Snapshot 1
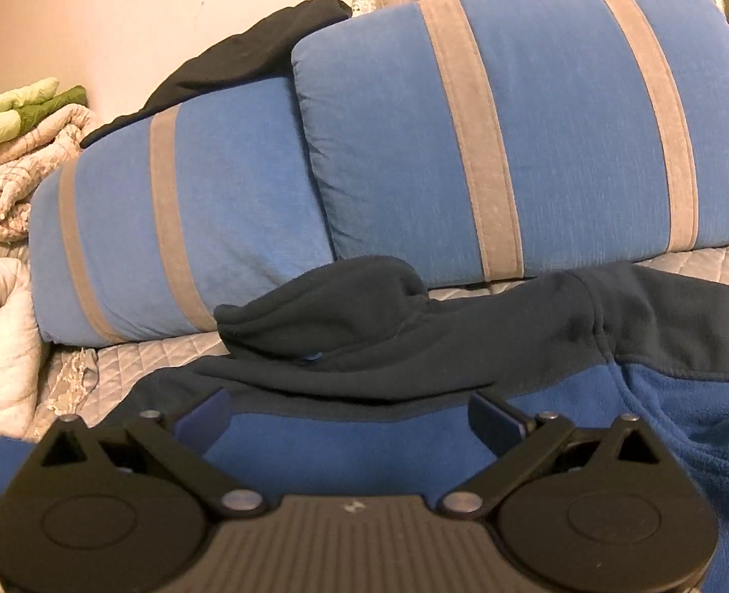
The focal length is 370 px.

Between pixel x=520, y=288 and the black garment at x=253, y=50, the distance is 43.2 centimetres.
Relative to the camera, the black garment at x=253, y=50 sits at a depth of 40.2 centimetres.
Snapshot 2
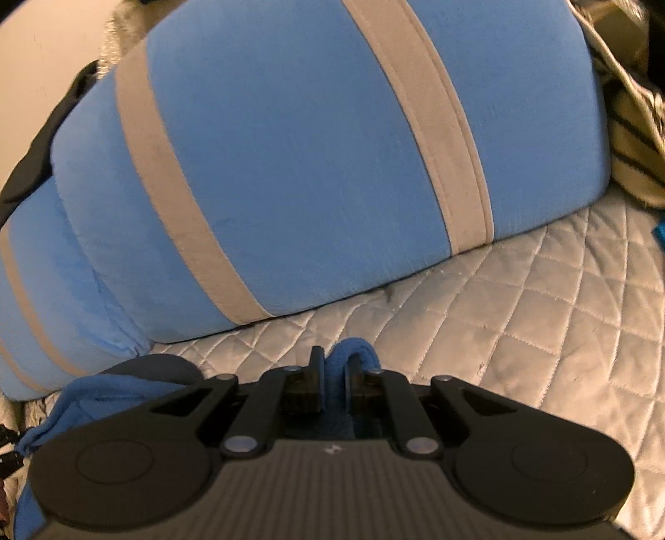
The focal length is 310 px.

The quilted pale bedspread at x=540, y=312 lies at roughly 18.4 centimetres from the camera.
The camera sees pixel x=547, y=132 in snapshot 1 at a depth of 30.3 centimetres.
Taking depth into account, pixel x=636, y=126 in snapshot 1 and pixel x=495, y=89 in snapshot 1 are 15.1 centimetres apart.
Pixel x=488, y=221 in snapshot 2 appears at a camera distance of 22.9 centimetres.
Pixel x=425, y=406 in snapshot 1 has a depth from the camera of 26.2 centimetres.
